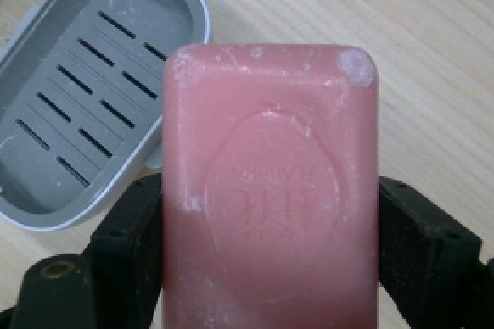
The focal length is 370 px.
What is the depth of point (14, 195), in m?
0.163
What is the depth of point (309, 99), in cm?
8.2
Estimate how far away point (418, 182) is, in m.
0.207
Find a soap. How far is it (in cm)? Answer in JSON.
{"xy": [270, 175], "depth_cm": 8.3}
